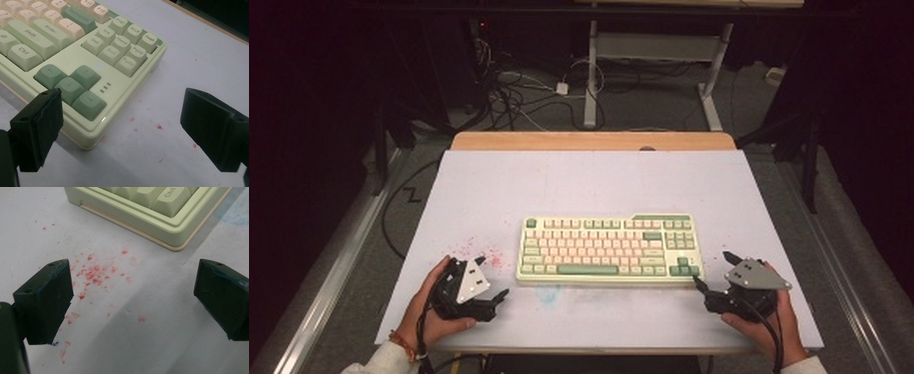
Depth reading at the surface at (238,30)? Close to 144 cm.
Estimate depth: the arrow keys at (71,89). It's roughly 12 cm from the lens.
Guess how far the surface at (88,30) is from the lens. Approximately 17 cm.
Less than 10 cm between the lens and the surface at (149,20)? No
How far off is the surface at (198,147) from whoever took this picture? 17 cm.
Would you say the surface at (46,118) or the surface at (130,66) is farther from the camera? The surface at (130,66) sits farther back.
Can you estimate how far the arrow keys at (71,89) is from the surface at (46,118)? It's about 5 cm.
